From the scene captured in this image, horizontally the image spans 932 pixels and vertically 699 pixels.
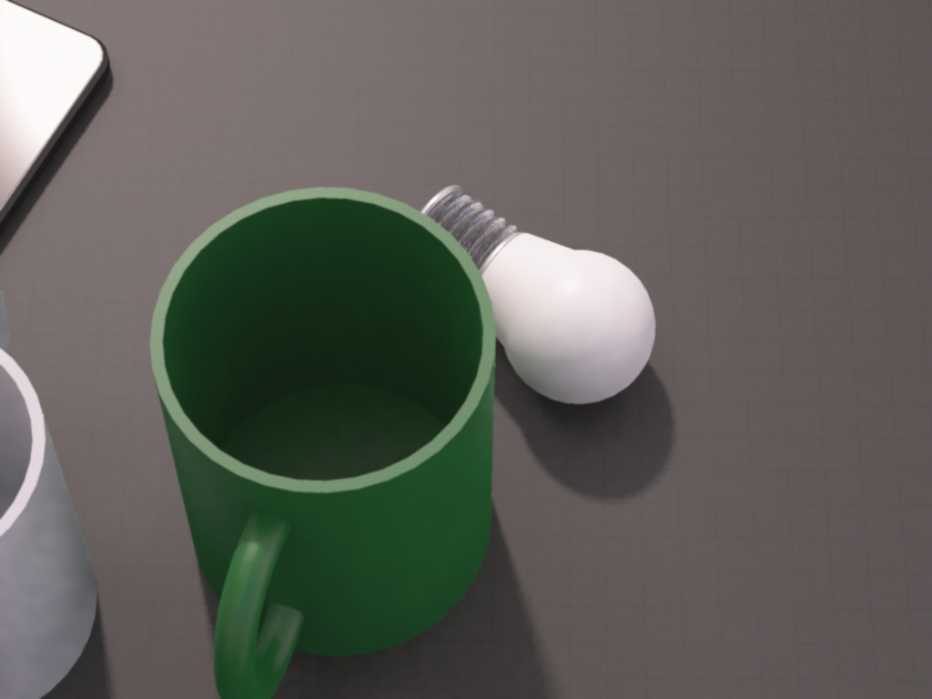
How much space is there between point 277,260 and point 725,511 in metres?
0.15

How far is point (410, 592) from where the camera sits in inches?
26.16

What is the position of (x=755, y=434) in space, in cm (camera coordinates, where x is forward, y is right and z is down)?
(72.1, 8.2, 2.4)

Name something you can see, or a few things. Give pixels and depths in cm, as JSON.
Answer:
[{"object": "mug", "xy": [328, 391], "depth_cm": 72.3}]

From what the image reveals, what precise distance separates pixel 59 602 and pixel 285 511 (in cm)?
8.2

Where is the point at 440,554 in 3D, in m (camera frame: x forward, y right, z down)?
(0.656, -0.006, 0.053)

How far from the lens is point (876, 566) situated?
70.3 centimetres

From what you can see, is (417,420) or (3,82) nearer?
(417,420)

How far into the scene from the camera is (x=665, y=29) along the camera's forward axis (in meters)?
0.79

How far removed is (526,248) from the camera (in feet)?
2.33

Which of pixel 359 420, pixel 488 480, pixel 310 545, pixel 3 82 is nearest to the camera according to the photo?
pixel 310 545

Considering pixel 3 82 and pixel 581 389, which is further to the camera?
pixel 3 82

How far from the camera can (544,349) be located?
0.69m

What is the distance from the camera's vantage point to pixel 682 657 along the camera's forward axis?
690 millimetres

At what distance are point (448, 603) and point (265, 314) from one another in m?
0.09

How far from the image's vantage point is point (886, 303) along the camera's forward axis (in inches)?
29.17

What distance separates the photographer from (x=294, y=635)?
664 millimetres
